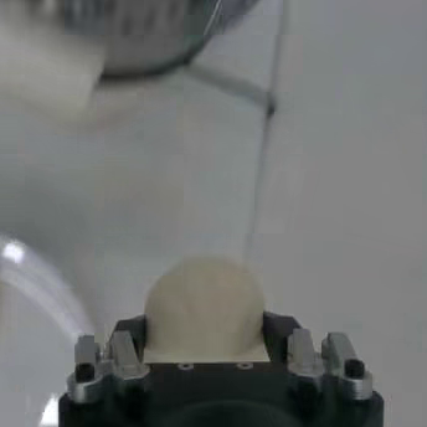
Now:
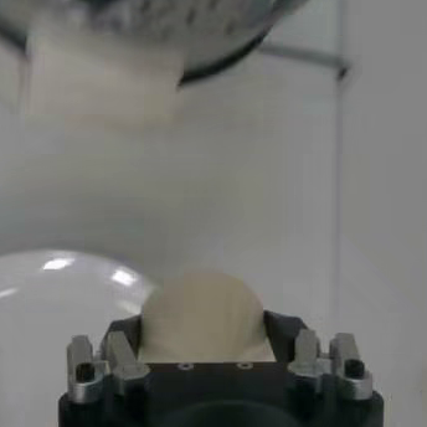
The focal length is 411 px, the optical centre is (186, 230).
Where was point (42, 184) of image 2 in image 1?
out of view
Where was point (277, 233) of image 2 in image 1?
[189, 243]
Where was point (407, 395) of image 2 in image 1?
hidden
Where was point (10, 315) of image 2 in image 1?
out of view
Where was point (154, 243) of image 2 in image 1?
[65, 233]
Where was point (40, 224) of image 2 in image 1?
out of view
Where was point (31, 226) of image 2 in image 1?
out of view
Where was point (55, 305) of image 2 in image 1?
out of view
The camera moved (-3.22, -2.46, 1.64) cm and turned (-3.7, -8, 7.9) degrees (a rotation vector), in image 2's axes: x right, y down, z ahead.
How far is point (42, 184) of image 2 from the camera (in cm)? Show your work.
In image 1: out of view, so can't triangulate
Depth by eye ≈ 37.5 cm
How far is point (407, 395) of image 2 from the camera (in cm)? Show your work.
In image 1: hidden, so can't triangulate
Depth by eye ≈ 43.2 cm
